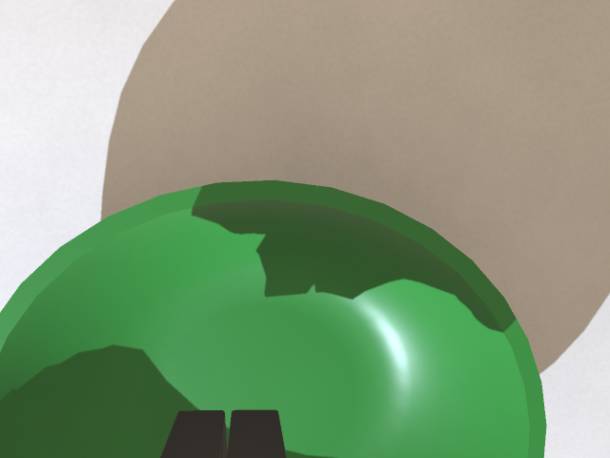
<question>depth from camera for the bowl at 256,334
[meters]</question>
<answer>0.13 metres</answer>
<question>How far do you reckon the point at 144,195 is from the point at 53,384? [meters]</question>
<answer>0.04 metres</answer>
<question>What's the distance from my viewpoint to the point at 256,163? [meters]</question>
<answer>0.12 metres</answer>
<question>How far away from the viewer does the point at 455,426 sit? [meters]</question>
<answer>0.13 metres</answer>
